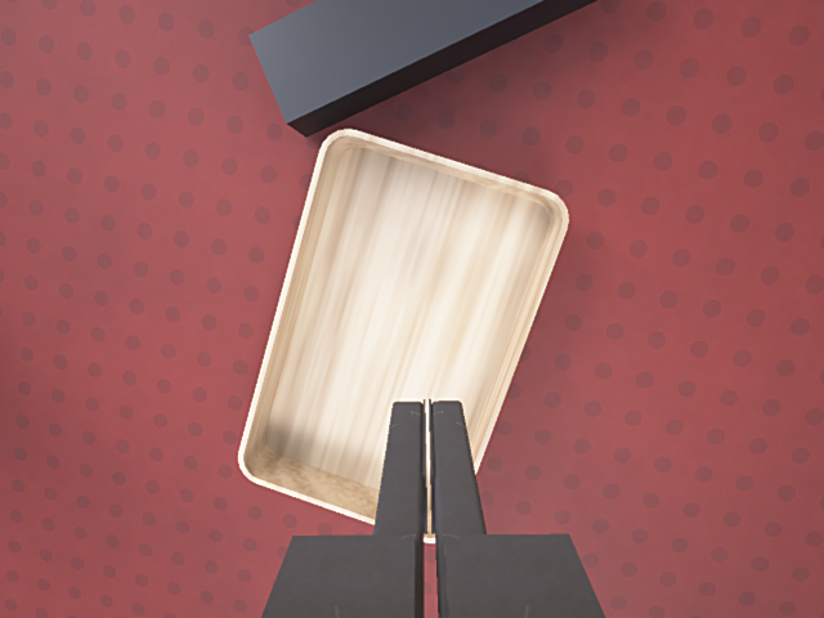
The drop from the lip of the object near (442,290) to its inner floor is 18 millimetres.
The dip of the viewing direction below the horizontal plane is 80 degrees.
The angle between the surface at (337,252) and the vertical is 90 degrees.
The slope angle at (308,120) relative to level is 89 degrees.
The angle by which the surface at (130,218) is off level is 0 degrees.
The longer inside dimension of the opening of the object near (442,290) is 113 millimetres.
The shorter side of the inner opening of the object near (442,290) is 72 millimetres.
